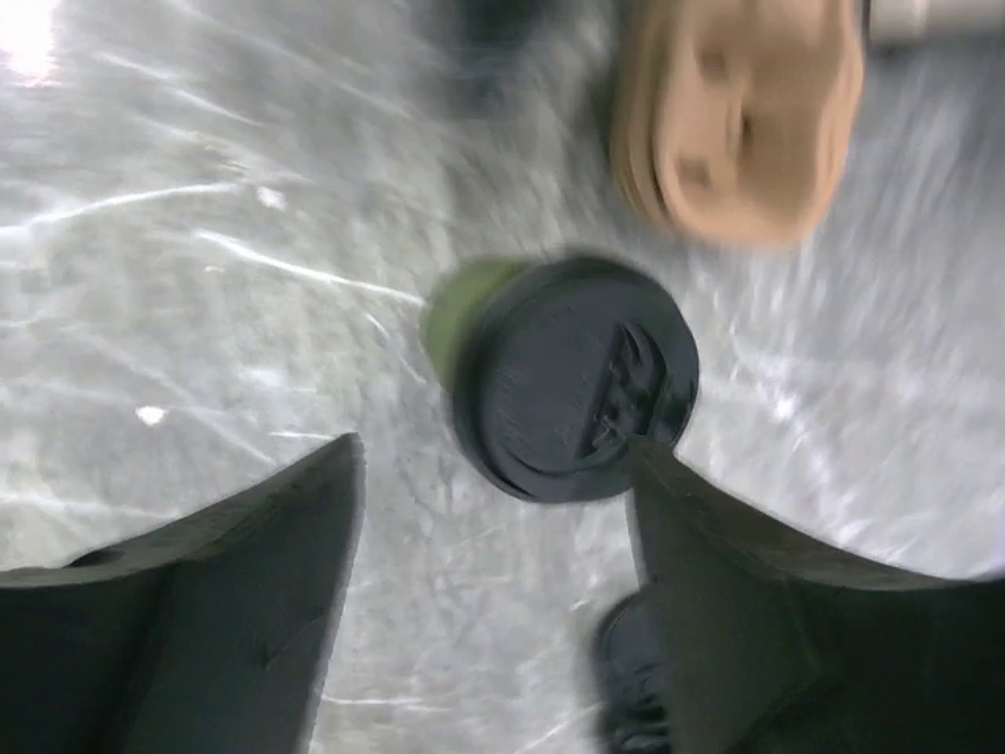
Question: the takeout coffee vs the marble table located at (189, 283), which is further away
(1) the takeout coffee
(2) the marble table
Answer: 2

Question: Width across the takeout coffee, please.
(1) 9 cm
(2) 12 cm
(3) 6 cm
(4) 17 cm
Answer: 1

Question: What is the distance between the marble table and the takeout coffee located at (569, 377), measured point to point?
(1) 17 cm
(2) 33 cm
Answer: 1

